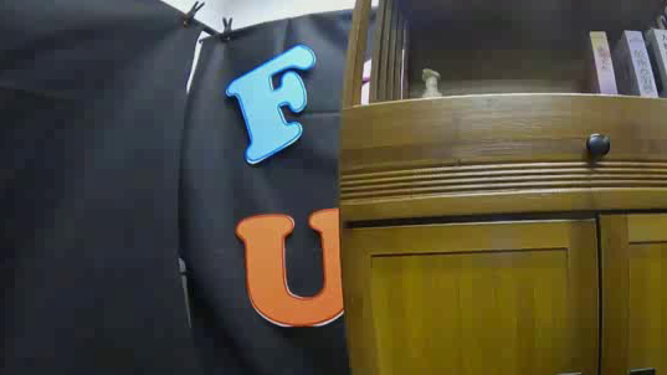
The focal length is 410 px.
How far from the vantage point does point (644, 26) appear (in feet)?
2.058

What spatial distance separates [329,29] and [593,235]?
990 mm

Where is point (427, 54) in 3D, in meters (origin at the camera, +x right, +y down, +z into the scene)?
(0.189, -0.355, 0.861)

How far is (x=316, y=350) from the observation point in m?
0.880

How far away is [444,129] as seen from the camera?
41.9 centimetres

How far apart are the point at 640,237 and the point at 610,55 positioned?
1.726 feet

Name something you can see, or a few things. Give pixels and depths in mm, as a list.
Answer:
- shoe cabinet (567,171): 360 mm

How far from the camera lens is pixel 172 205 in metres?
0.987

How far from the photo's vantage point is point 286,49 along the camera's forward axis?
1.109 meters

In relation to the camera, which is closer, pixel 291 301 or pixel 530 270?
pixel 530 270

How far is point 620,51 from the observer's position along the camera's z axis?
0.583m

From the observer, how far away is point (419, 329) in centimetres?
38.5

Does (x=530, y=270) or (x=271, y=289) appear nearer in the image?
(x=530, y=270)

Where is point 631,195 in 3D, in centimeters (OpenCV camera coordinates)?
(30.3, -0.3, 32.8)

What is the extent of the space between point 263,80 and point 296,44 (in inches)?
5.78

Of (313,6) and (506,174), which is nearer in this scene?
(506,174)

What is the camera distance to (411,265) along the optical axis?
0.399 m

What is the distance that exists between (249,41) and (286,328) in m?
0.934
